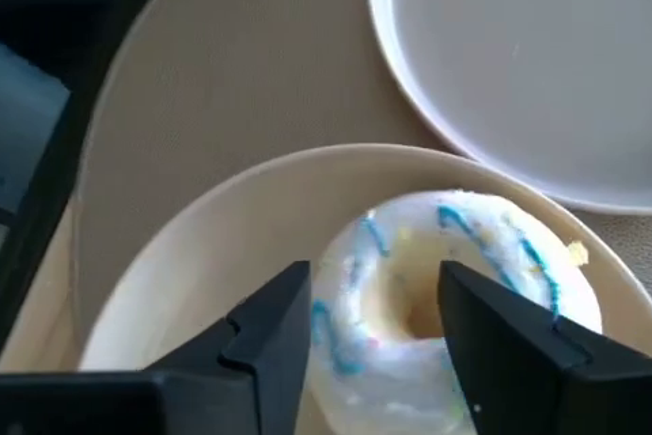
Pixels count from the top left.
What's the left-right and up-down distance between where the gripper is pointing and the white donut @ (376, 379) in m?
0.001 m left; 0.025 m down
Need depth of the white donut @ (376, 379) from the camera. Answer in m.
0.111 m
